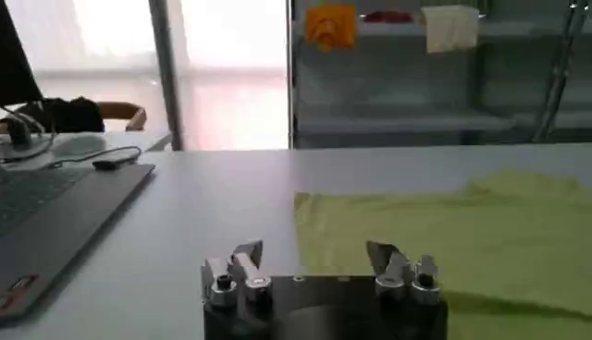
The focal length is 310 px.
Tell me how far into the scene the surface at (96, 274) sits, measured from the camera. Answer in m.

0.305m

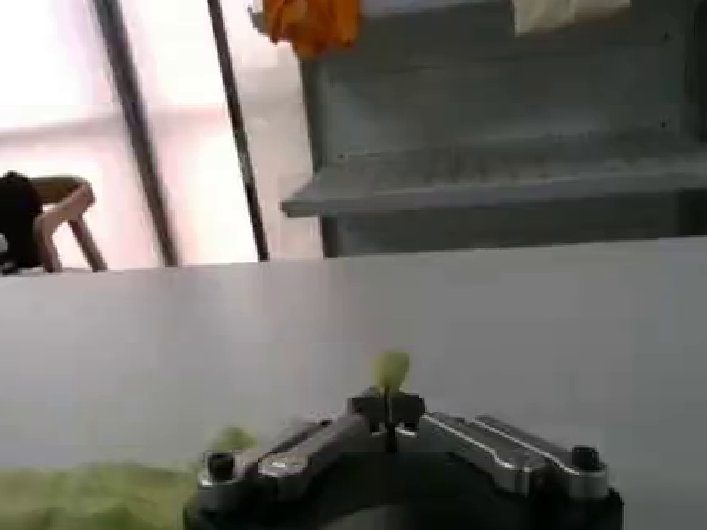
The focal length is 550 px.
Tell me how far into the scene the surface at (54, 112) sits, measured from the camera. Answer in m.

1.974m

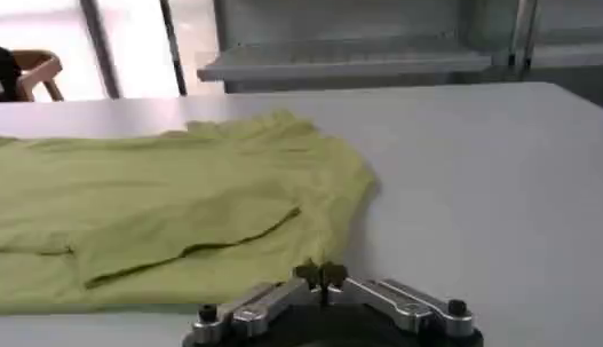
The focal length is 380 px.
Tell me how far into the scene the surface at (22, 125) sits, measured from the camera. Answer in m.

0.617m

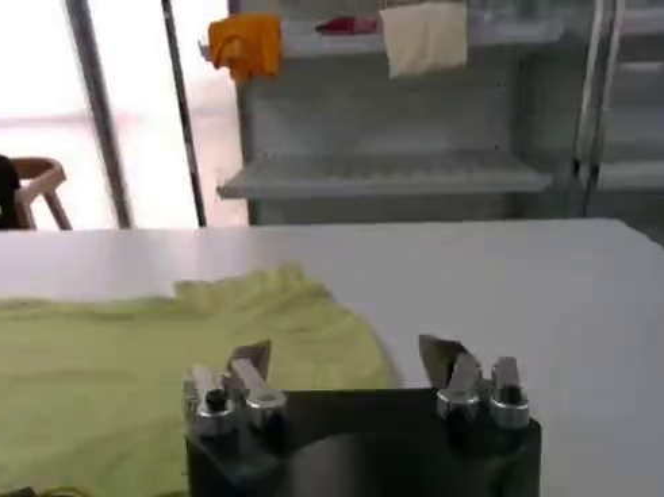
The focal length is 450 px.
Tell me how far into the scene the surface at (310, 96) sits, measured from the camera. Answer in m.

1.522m

